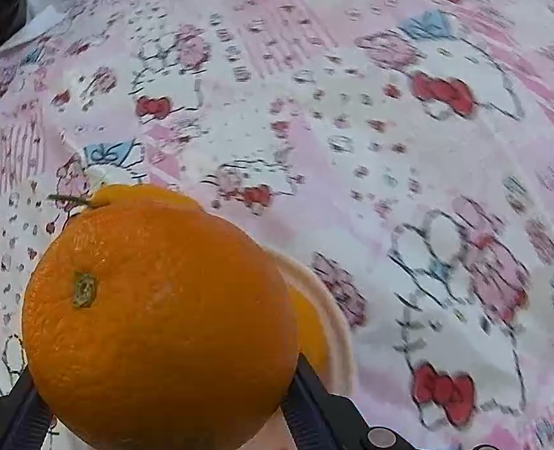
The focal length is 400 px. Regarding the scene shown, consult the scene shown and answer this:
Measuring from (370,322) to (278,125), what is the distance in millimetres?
173

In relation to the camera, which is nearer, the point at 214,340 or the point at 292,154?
the point at 214,340

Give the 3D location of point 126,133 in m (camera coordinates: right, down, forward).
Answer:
(-0.146, -0.095, 0.373)

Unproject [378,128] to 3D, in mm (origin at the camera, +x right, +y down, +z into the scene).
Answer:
(80, -73, 295)

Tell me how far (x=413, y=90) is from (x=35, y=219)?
36.6 centimetres

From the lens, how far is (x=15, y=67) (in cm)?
52.0

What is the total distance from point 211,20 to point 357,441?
45.1cm

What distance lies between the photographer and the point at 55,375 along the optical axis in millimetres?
63

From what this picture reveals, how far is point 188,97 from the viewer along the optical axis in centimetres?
37.1

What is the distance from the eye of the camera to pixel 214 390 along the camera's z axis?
7.0cm

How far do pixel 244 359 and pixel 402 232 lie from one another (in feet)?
0.677

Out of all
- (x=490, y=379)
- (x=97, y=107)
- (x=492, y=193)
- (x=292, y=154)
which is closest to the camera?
(x=490, y=379)

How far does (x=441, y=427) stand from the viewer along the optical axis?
198 millimetres

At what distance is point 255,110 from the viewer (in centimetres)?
33.9

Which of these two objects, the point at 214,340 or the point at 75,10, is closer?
the point at 214,340

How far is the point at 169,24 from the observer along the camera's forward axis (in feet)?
1.430

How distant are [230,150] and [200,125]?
0.047 metres

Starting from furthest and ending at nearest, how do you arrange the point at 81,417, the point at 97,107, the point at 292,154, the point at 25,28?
the point at 25,28 → the point at 97,107 → the point at 292,154 → the point at 81,417

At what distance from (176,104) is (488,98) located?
285 mm

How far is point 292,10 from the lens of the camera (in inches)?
15.03

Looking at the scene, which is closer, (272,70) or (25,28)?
(272,70)

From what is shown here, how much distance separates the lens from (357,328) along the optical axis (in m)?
0.235

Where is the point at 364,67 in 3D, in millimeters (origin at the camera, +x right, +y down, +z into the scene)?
(81, -133, 320)
